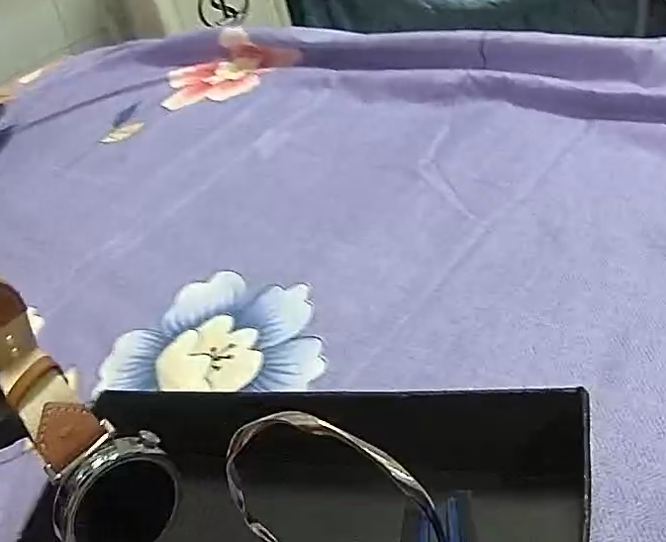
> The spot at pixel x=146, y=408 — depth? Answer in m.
0.237
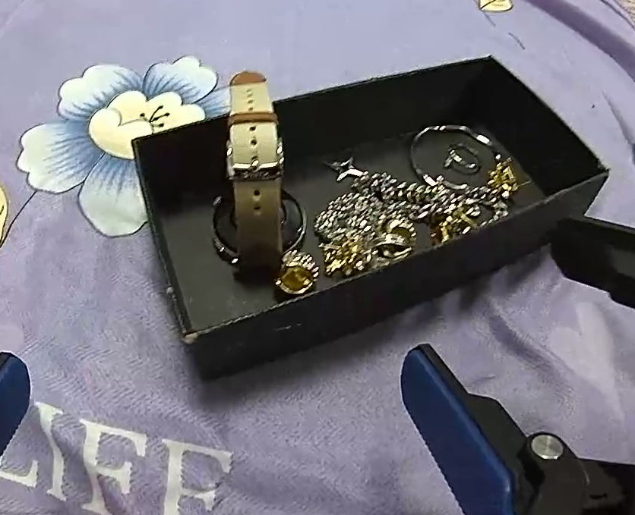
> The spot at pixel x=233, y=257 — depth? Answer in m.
0.191
